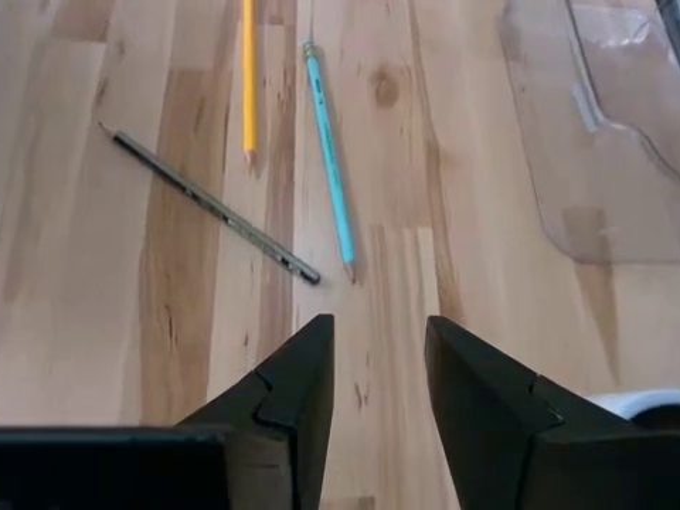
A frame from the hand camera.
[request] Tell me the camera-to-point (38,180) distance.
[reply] That's 27.8cm.
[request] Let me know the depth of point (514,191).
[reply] 31.2cm.
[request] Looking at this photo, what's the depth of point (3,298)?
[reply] Its depth is about 25.2cm.
